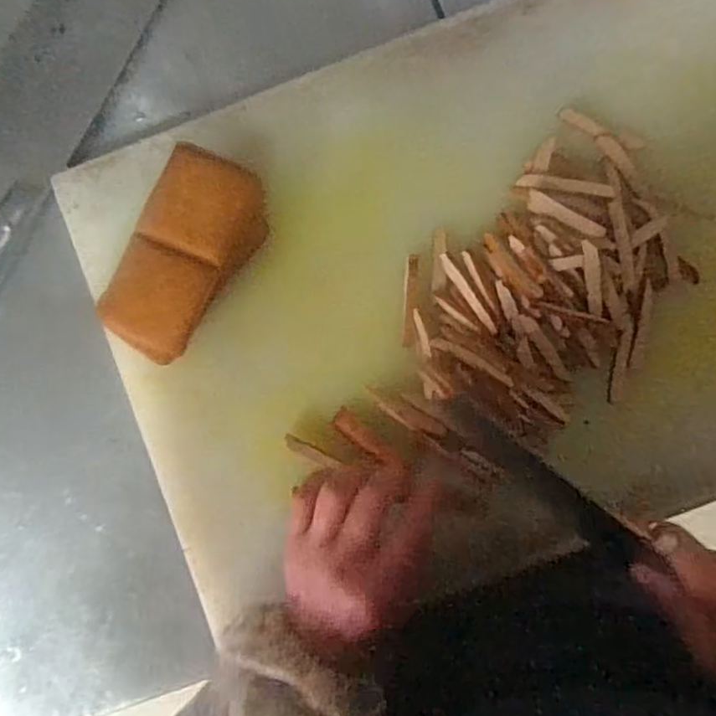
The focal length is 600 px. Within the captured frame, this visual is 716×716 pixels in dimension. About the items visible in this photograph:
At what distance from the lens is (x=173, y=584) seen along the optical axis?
1.549 feet

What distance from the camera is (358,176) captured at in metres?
0.41

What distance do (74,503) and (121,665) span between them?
12.2cm

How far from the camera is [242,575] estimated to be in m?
0.43

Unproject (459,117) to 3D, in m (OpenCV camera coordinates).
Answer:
(0.070, -0.169, 0.411)

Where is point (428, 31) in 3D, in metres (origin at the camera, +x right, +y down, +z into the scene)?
(0.050, -0.234, 0.410)

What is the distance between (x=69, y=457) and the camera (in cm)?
45.0

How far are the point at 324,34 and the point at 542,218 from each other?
237mm

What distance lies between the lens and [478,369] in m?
0.40

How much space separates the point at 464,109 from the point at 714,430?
27.4 centimetres

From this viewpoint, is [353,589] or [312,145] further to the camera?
[312,145]

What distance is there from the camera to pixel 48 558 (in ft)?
1.48

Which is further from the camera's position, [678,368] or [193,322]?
[678,368]

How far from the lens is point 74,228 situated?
0.42 meters

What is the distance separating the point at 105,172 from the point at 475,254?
0.27 metres

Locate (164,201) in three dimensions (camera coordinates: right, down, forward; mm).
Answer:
(-121, -98, 358)

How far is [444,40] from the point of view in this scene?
0.41 meters

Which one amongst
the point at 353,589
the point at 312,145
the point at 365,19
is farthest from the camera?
the point at 365,19

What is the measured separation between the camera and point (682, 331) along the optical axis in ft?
1.40

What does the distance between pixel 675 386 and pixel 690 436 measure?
34 millimetres

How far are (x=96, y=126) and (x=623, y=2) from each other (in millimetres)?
393

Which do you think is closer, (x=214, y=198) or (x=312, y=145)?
(x=214, y=198)

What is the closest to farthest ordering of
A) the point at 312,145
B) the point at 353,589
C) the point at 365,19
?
the point at 353,589
the point at 312,145
the point at 365,19
